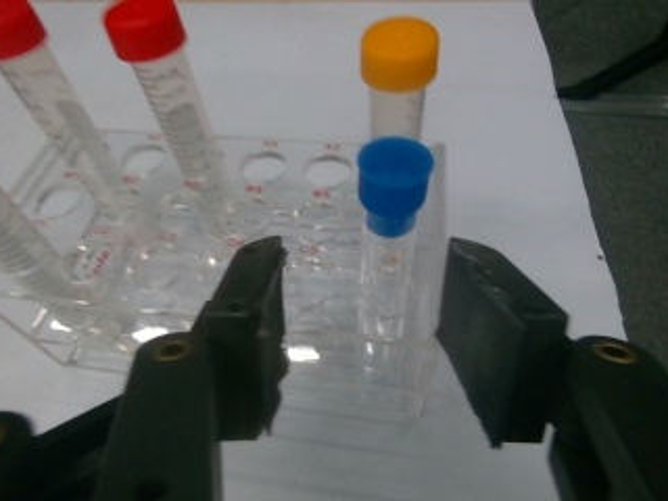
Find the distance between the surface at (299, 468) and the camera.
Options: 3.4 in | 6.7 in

6.7 in

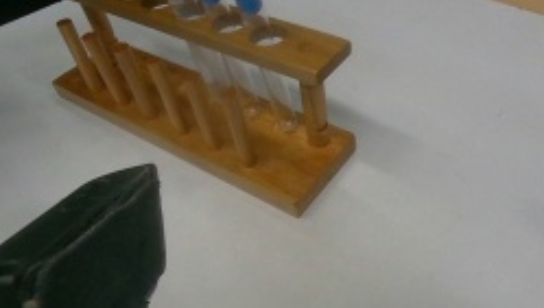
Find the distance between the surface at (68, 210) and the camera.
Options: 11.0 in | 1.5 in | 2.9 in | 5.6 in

2.9 in

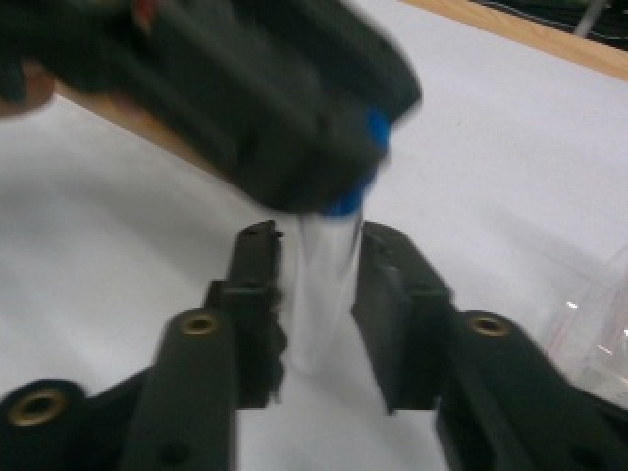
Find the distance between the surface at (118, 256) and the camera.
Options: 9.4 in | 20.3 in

9.4 in

